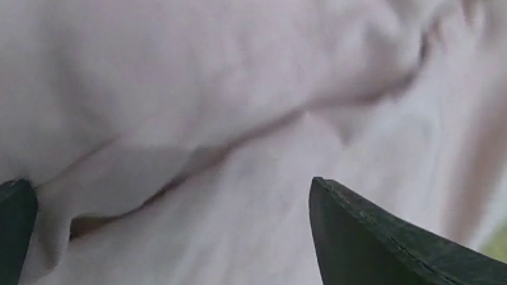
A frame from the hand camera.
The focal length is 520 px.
Operator: What is the projected distance from the fingertips to the pink cloth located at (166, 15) along the approach direction? Report lengths in mm. Roughly is fine. Return JSON.
Robot: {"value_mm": 43}
